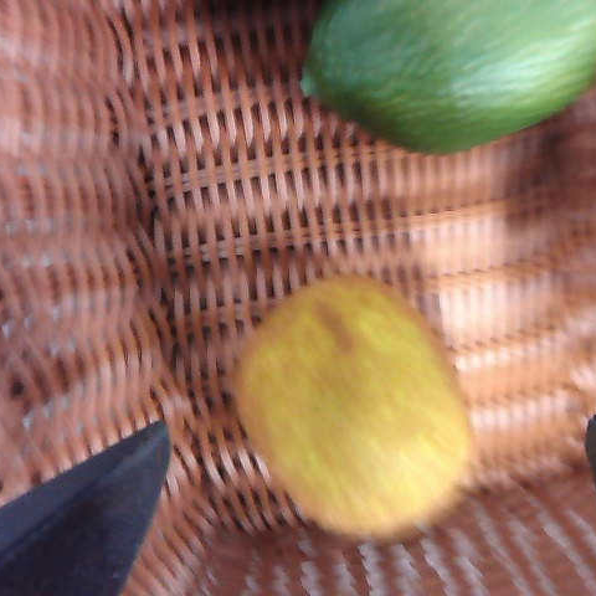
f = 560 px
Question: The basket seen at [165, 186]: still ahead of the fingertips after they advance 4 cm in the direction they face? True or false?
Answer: true

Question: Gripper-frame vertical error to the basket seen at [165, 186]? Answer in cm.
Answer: 4.2 up

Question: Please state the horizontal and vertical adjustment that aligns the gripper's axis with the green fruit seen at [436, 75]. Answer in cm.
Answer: 1.2 right; 7.4 up

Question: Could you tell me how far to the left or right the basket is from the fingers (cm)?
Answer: 6.7 left

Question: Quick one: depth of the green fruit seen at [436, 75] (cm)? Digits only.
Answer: 13.5

